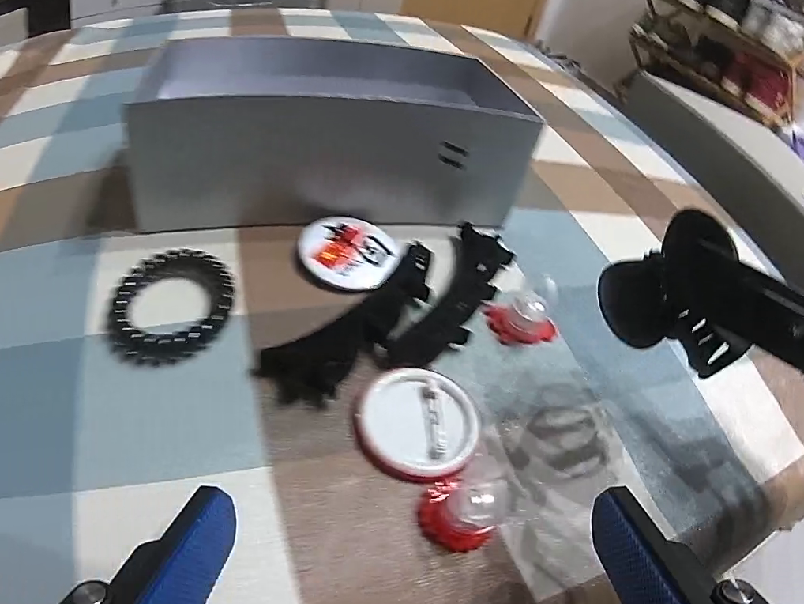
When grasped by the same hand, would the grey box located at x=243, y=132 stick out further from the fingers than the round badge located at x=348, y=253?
Yes
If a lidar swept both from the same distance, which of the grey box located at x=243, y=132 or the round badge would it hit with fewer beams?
The round badge
